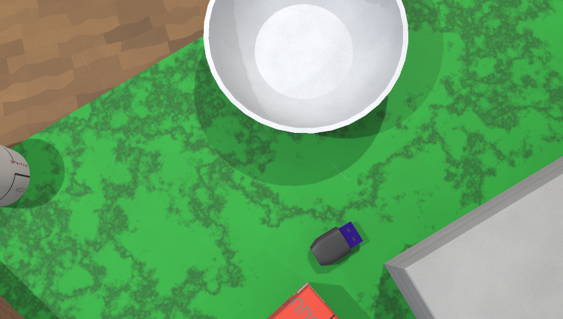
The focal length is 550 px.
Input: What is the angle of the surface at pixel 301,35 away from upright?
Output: ~90 degrees
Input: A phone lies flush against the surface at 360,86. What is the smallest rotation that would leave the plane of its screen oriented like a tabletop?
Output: ~45 degrees
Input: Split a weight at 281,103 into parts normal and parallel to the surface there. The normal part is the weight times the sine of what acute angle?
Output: ~50 degrees
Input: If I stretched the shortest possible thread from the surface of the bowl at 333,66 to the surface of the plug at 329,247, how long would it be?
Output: ~6.0 cm
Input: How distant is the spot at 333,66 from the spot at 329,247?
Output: ~11.5 cm
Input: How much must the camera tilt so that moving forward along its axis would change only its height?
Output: ~8 degrees
